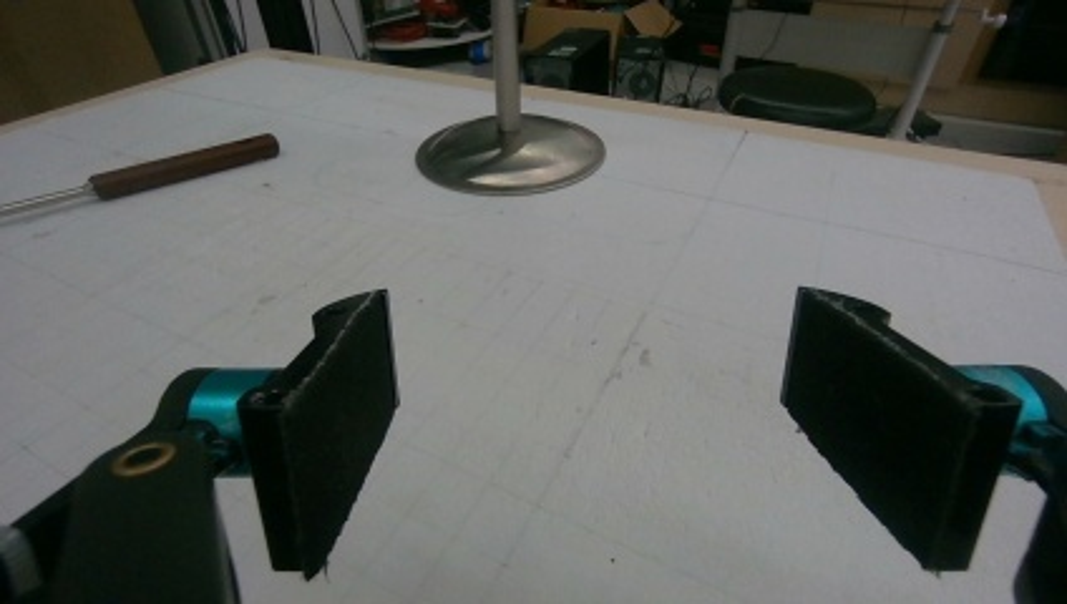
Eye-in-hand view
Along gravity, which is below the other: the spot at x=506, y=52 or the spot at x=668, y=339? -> The spot at x=668, y=339
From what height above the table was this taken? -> 18.0cm
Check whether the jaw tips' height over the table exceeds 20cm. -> No
